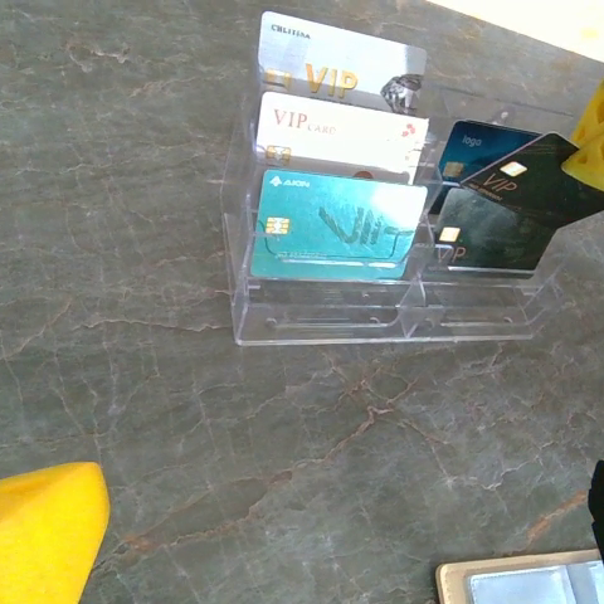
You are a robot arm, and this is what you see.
how much do we translate the arm in the plane at right angles to the fingers to target the silver card at (332, 71)
Answer in millimetres. Return JSON. Count right and down as positive.
Answer: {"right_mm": -7, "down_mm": -69}
Robot, how far forward along the approach axis is the teal card at (332, 227) from your fingertips in millimetres? Return JSON.
Answer: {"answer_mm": 170}
What is the lateral distance, with direction, from the gripper tips to the teal card at (332, 227) in millimetres? Return JSON. Count right as positive.
Answer: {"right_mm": -7}
How far apart are the jaw tips and the white flowered card at (339, 132) in millimetres? Return JSON.
Answer: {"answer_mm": 183}
After a 340mm push forward along its pointing axis, is the end effector still shy of the silver card at (332, 71)? Return JSON.
Answer: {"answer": false}
